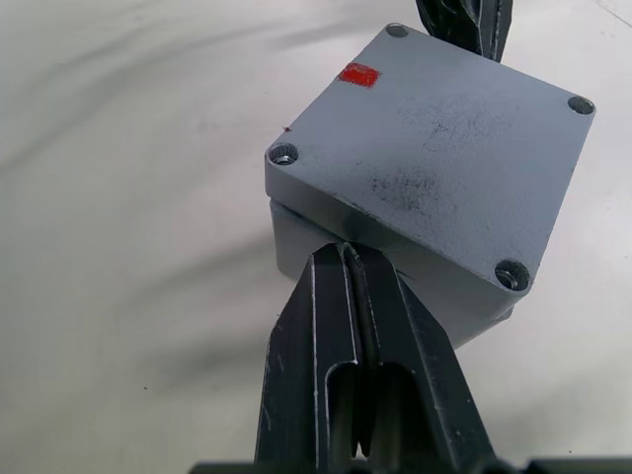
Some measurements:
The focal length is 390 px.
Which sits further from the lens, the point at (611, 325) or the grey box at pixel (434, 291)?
point at (611, 325)

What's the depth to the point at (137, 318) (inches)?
5

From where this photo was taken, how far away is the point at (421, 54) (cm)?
12

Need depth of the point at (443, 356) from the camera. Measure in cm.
6

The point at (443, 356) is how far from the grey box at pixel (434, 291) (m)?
0.03

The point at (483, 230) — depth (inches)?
3

